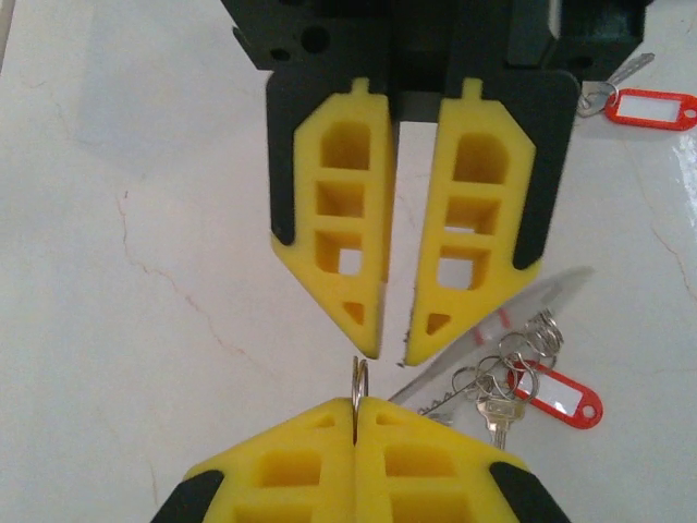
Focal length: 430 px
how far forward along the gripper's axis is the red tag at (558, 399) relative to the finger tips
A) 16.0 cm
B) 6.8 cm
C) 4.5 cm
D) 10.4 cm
D) 10.4 cm
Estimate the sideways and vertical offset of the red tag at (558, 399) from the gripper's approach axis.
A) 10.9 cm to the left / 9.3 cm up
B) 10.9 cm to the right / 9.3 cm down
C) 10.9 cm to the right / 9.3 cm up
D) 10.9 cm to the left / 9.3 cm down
B) 10.9 cm to the right / 9.3 cm down
